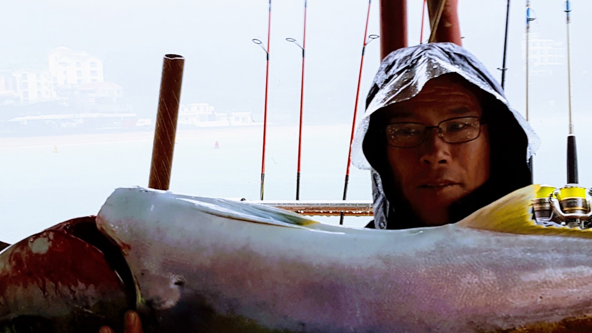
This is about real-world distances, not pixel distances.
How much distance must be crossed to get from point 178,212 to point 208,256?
0.32 ft

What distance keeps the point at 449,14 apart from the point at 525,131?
3496 millimetres

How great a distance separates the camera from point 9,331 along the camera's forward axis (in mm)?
1148

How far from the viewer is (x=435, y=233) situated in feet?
3.70

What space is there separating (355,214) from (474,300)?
2.03 meters

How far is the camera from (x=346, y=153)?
17.0 ft

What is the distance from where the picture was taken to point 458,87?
160cm

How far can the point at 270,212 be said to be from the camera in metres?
1.18

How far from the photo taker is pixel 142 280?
1095 millimetres

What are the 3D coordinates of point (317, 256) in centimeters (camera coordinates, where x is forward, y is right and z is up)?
(109, 4, -15)

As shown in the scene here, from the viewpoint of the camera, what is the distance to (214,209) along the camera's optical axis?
114cm

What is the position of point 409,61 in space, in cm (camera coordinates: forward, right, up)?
(166, 30, 27)

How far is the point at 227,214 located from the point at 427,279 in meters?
0.36

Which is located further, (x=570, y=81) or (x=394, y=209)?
(x=570, y=81)

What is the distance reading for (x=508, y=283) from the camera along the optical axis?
109cm

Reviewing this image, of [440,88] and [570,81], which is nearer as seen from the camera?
[440,88]

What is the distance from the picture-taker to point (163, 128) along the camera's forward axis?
1428 mm

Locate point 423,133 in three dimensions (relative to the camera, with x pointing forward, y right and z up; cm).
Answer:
(154, 31, 8)

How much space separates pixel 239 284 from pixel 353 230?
222mm

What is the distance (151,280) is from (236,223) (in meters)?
0.17
